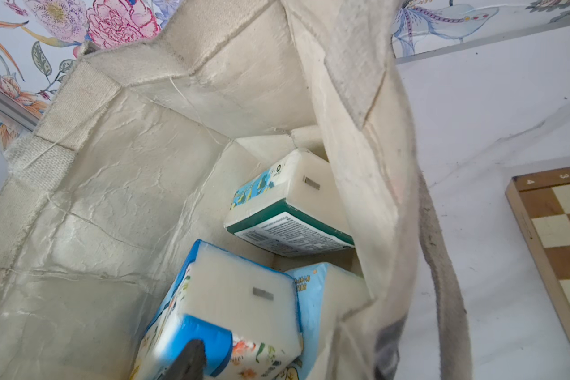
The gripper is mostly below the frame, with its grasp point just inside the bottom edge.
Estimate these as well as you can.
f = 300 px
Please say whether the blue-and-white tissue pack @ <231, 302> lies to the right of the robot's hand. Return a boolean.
false
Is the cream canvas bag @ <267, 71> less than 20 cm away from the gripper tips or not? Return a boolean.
true
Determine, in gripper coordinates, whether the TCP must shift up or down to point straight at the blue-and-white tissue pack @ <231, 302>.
To aim directly at the blue-and-white tissue pack @ <231, 302>, the end effector must shift, in its own frame, down.
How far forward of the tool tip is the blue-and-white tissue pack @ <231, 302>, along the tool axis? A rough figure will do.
The blue-and-white tissue pack @ <231, 302> is 9 cm ahead.
